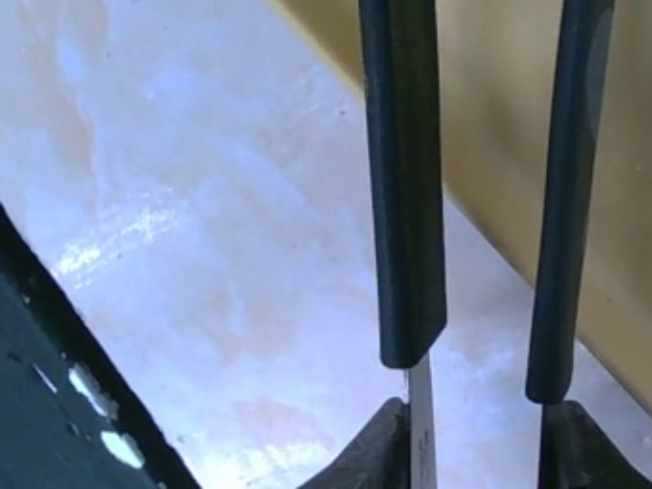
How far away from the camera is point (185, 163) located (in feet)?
0.590

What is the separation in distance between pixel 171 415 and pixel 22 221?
54 mm

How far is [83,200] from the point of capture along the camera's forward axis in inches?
7.59

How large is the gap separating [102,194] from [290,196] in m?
0.043

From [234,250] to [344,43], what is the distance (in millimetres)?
57

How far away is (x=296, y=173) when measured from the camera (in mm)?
171

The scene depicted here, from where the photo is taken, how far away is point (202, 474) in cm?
20.9

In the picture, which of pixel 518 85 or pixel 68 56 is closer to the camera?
pixel 518 85

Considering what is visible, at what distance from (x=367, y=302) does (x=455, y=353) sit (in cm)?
2.1

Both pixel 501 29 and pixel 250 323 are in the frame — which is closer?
pixel 501 29

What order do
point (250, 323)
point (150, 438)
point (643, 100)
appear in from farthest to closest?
point (150, 438) → point (250, 323) → point (643, 100)

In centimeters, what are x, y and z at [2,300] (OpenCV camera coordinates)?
(-7.2, 1.3, 20.9)

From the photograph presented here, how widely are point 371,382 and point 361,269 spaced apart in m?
0.027

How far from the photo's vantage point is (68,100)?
18.5 cm

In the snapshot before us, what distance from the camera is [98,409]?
0.211 meters

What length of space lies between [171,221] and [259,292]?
23 mm

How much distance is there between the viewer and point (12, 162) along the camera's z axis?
196 mm

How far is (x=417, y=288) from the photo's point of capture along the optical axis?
4.74 inches

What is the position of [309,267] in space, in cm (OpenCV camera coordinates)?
(-0.3, 0.5, 17.7)

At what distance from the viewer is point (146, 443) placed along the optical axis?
212mm

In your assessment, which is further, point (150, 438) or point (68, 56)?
point (150, 438)

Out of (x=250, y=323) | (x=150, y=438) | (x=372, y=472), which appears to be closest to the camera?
(x=372, y=472)

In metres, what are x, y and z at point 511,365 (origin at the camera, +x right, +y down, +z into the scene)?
(0.038, 0.025, 0.167)
